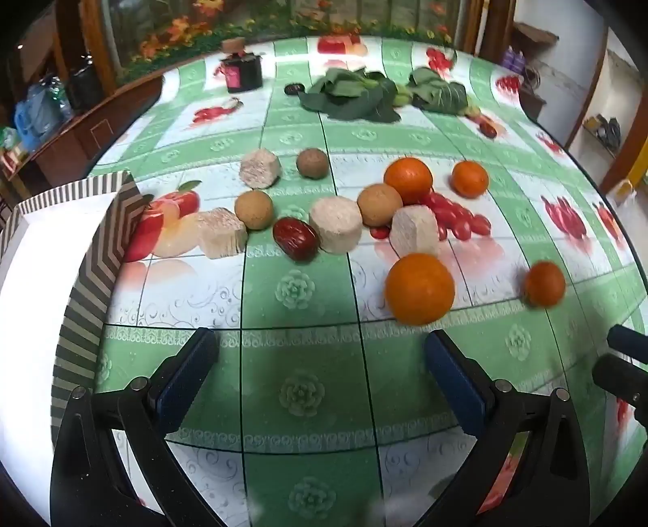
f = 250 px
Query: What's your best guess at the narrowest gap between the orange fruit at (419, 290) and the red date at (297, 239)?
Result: 3.9 cm
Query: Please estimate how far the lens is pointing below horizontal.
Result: 58 deg
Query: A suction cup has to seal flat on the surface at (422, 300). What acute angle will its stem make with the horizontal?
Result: 44 deg
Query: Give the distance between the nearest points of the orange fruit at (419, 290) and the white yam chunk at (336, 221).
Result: 3.1 cm
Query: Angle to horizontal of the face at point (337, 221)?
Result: 11 deg
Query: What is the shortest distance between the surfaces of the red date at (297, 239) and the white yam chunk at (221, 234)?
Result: 1.7 cm
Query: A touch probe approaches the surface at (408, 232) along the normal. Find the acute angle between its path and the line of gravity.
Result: 77 deg
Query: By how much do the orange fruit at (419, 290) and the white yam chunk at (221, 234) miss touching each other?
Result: 7.7 cm
